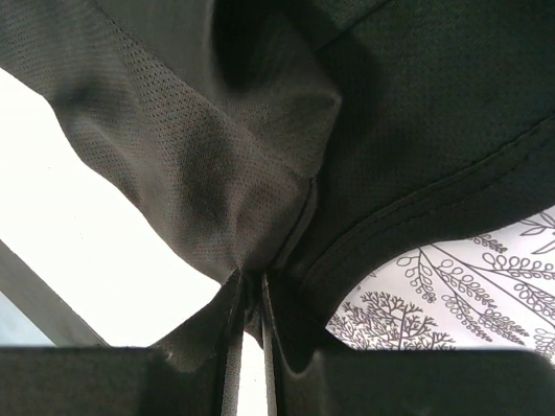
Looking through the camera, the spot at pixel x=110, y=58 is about 12cm away.
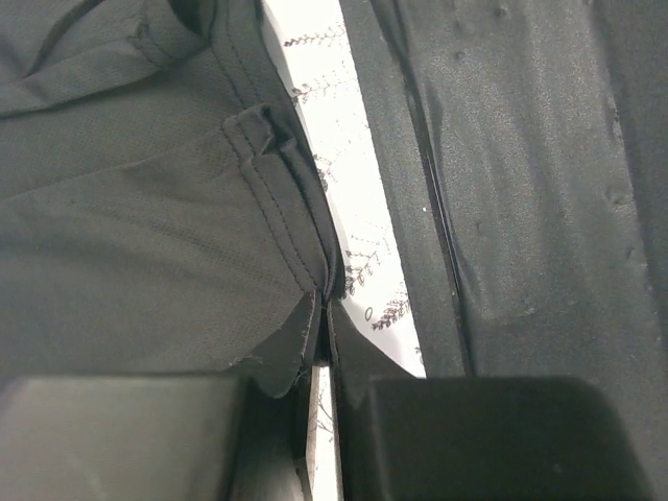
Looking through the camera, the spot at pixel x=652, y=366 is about 14cm away.
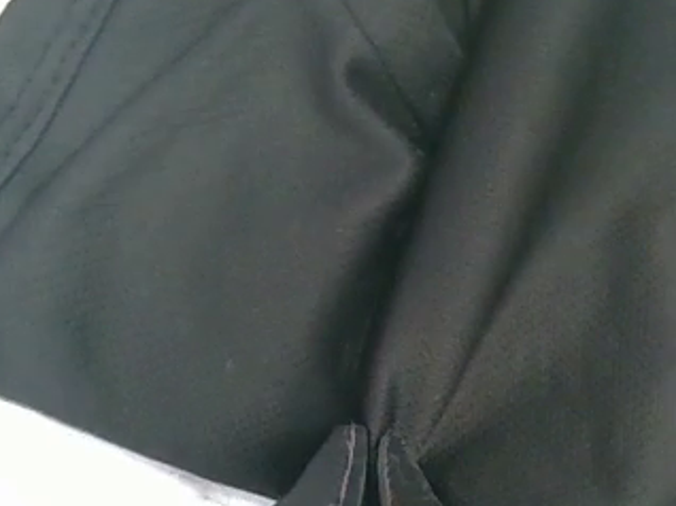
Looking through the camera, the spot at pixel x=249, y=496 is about 14cm away.
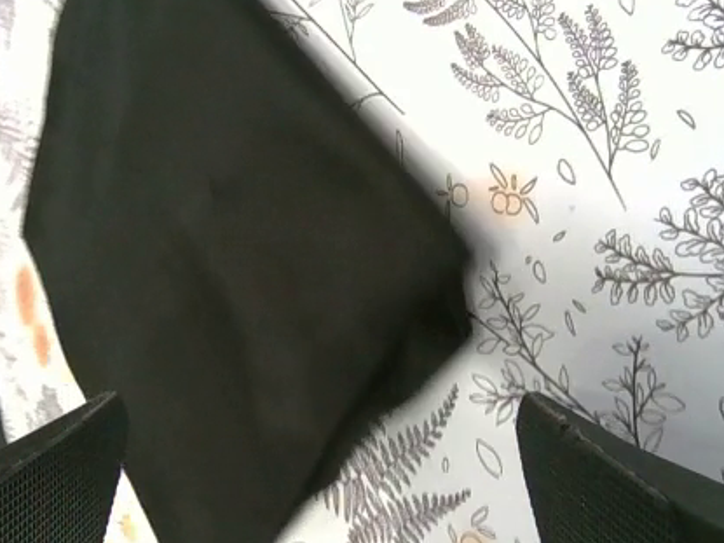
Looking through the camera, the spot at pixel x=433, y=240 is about 18cm away.
